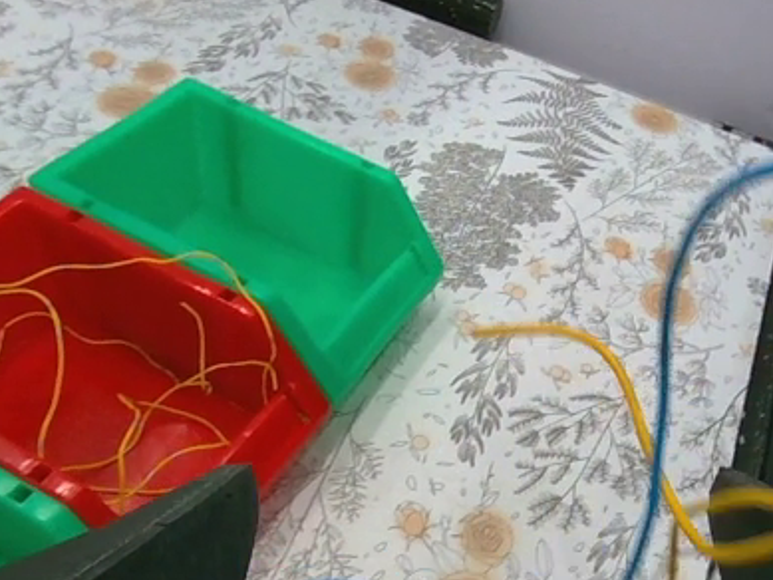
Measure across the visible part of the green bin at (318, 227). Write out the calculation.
True size ~ 18.4 cm
Opposite edges: (128, 119), (405, 319)
Apparent size = sqrt((405 - 128)**2 + (319 - 119)**2) = 342 px
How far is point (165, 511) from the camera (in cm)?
11.5
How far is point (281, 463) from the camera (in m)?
0.370
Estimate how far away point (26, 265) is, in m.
0.382
